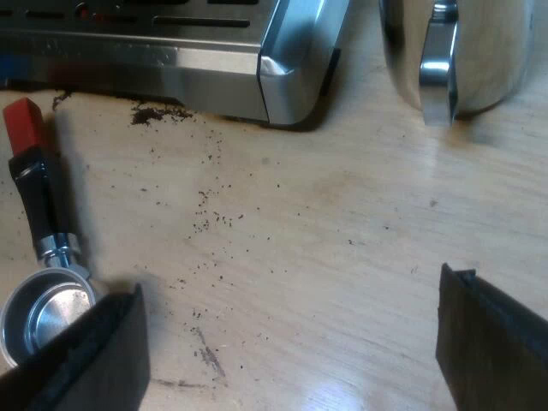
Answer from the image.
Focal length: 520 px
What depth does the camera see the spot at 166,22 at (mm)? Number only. 321
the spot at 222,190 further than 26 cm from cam Yes
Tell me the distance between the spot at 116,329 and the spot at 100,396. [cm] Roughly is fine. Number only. 1
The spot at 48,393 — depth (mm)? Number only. 68
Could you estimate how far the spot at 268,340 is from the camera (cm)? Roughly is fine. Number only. 28
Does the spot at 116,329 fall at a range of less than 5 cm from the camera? No
